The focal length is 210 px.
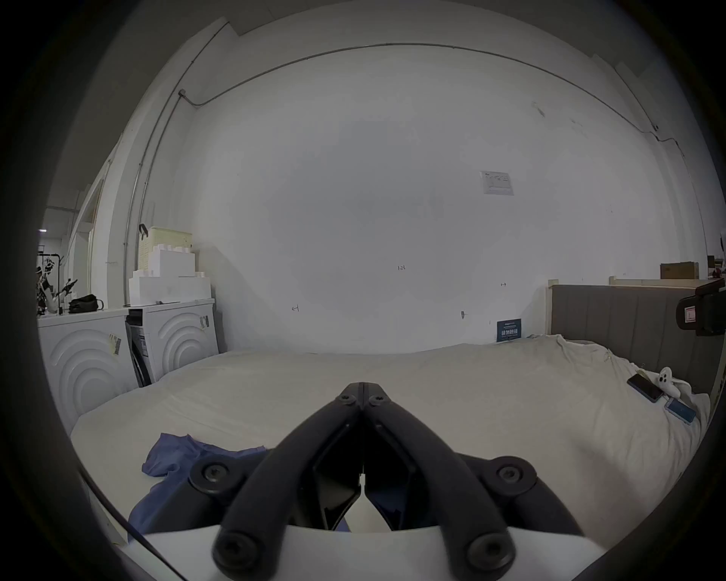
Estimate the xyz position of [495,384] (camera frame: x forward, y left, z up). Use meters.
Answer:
(0.596, -0.450, -0.319)

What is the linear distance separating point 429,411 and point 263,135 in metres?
1.973

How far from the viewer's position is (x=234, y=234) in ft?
4.313

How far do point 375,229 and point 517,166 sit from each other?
1.085 m

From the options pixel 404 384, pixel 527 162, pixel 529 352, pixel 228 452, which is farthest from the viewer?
pixel 527 162

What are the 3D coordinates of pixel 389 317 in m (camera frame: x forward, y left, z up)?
(1.180, -0.142, -0.146)

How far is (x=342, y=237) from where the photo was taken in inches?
47.52

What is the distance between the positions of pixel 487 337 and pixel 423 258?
605mm

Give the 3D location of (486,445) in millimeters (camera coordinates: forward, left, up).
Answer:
(342, -271, -342)

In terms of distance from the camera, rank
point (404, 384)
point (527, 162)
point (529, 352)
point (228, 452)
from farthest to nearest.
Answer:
point (527, 162) → point (529, 352) → point (404, 384) → point (228, 452)

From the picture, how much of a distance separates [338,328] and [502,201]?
127.1 cm

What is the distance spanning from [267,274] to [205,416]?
0.966m

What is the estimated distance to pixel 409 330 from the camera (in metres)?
1.165

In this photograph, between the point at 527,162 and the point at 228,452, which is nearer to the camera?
the point at 228,452

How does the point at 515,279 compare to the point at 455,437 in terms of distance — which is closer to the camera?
the point at 455,437

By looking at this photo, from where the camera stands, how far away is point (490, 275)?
43.14 inches

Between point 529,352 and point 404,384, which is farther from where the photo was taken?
point 529,352

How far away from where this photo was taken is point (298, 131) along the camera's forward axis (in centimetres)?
122.1

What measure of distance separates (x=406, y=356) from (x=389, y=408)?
1009mm

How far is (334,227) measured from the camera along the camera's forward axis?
47.71 inches

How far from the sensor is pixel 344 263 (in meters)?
1.210

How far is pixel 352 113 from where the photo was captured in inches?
45.78

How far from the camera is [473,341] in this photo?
1.116 meters
